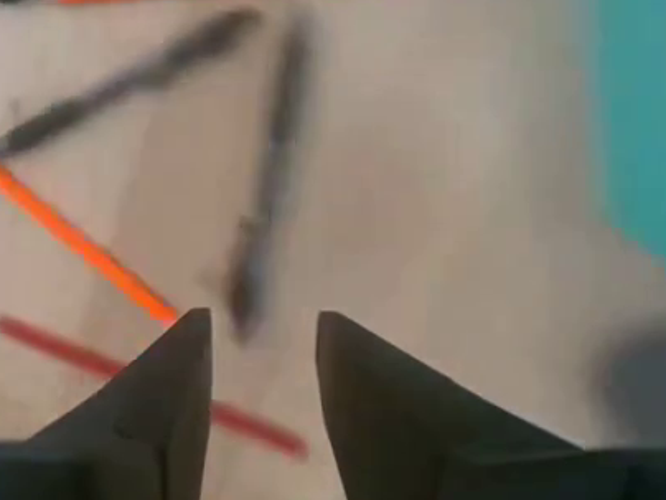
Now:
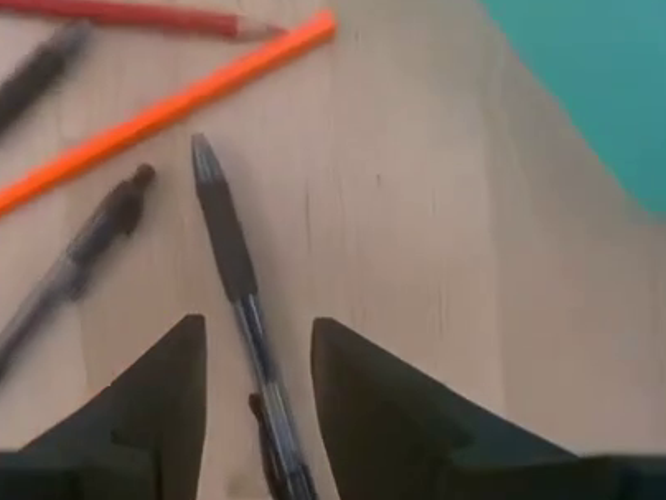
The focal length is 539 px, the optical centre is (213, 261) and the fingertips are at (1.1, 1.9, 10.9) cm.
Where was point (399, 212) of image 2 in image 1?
[423, 137]
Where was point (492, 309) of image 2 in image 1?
[448, 248]
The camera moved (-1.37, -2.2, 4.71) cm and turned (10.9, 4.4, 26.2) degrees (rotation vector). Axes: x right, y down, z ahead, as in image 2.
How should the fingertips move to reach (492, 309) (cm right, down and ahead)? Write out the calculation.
Match in image 1: (448, 248)
Lens distortion: small
Corrected for the turn = (448, 248) rotated by (-10.9, -4.4, -26.2) degrees = (395, 256)
Parallax in x = 395 - 492 = -97 px
Pixels from centre = 395 - 213 = 182 px
Depth = (focal length × move right - pixels from centre × move ahead) / parallax = (539 × (-1.37) - 182 × 4.71) / (-97) = (-738.43 - 857.22) / (-97) = -1595.65 / (-97) = 16.4 cm
Right of the camera = (x - centre x) × depth / focal length = (492 - 213) × 16.4 / 539 = 8.5 cm
Down from the camera = (y - centre y) × depth / focal length = (309 - 261) × 16.4 / 539 = 1.5 cm
Offset = (right, down, depth) - fingertips = (8.5, 1.5, 16.4) - (1.1, 1.9, 10.9) = (7.4, -0.4, 5.5) cm
If I closed now, would that point be between the fingertips? no
